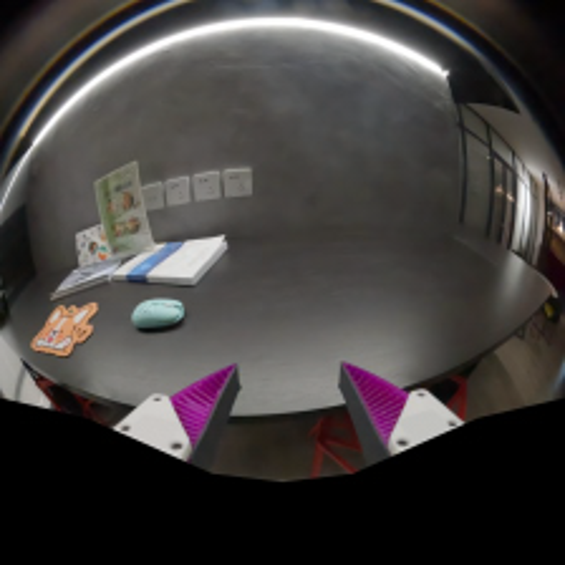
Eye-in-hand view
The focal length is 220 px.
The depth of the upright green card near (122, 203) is 54.4cm.
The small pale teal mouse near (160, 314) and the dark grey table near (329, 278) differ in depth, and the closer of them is the small pale teal mouse.
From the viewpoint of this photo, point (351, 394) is 11.9cm away.
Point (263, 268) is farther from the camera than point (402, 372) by 28.4cm.
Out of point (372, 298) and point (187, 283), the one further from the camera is point (187, 283).
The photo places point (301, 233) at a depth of 74.7cm.
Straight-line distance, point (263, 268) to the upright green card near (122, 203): 53.4cm.
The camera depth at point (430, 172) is 66.6cm.
